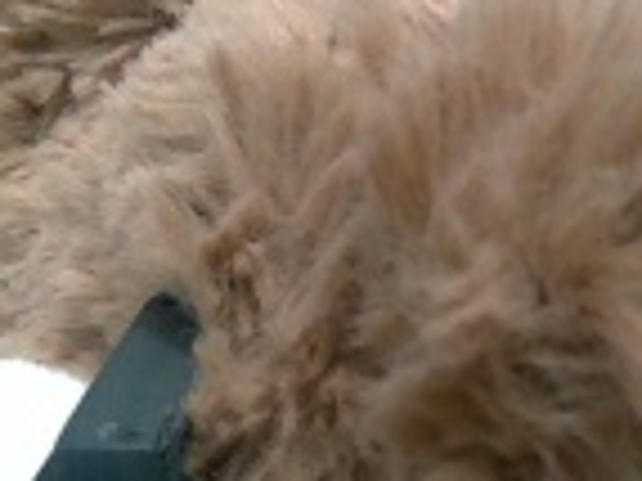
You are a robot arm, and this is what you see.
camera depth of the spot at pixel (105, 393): 8 centimeters.
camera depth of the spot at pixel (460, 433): 7 centimeters.
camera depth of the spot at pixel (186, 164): 9 centimeters.
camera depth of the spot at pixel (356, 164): 8 centimeters.
